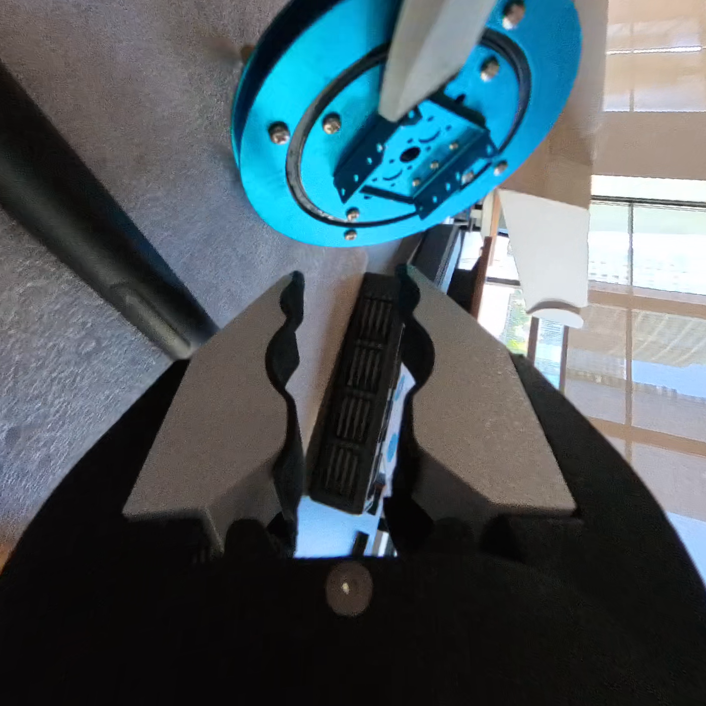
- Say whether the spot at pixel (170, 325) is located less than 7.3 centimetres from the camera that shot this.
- nope
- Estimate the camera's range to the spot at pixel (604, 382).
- Depth: 339.3 centimetres.
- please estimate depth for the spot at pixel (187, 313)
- Estimated at 11.4 centimetres.
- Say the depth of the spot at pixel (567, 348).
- It's roughly 357.1 centimetres from the lens.
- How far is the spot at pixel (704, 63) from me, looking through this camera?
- Maybe 402.9 centimetres.
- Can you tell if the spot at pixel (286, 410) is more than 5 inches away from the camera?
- nope
